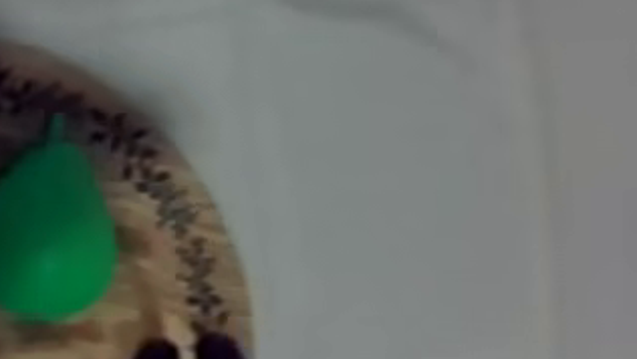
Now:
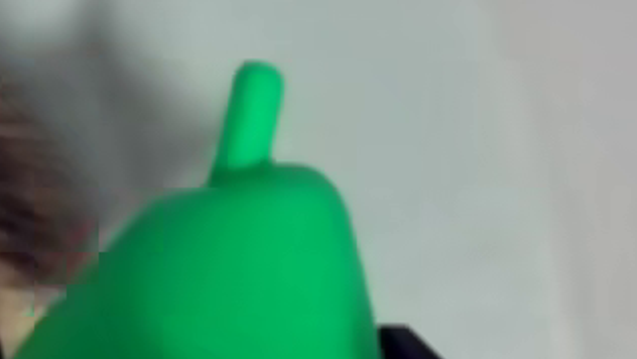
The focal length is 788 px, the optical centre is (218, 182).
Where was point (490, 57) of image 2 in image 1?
[534, 247]
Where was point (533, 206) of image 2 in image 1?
out of view
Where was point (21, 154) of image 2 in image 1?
[219, 255]
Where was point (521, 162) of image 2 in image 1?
[537, 327]
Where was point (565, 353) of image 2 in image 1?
out of view
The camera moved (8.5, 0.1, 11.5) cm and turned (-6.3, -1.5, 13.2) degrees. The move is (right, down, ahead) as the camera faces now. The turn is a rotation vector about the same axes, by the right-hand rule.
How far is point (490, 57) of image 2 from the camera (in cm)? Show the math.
In image 1: (534, 247)
Lens distortion: too large to triangulate
Depth ~ 36.3 cm
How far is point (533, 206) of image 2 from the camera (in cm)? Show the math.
In image 1: out of view, so can't triangulate
Depth ~ 38.0 cm
